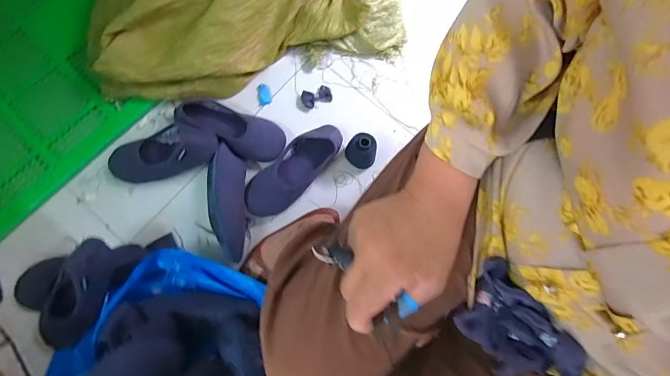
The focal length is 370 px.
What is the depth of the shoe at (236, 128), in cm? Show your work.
Opposite edges: (175, 109), (284, 148)
Actual span across the view ≈ 25.5 cm
Span in the image = √((284 − 175)² + (148 − 109)²) = 116 px
Distance from the camera = focal length × actual span / span in the image = 370 × 25.5 / 116 = 81.3 cm
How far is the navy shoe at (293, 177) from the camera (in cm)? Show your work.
Opposite edges: (248, 213), (338, 129)
Actual span across the view ≈ 26.3 cm
Span in the image = √((338 − 248)² + (213 − 129)²) = 123 px
Distance from the camera = focal length × actual span / span in the image = 370 × 26.3 / 123 = 79.1 cm
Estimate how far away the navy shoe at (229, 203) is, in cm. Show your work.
Opposite edges: (226, 144), (227, 261)
Actual span across the view ≈ 25.1 cm
Span in the image = √((227 − 226)² + (261 − 144)²) = 117 px
Distance from the camera = focal length × actual span / span in the image = 370 × 25.1 / 117 = 79.4 cm
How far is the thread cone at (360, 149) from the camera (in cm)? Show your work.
Opposite edges: (361, 132), (361, 171)
Actual span across the view ≈ 8.3 cm
Span in the image = 171 − 132 = 39 px
Distance from the camera = focal length × actual span / span in the image = 370 × 8.3 / 39 = 78.7 cm
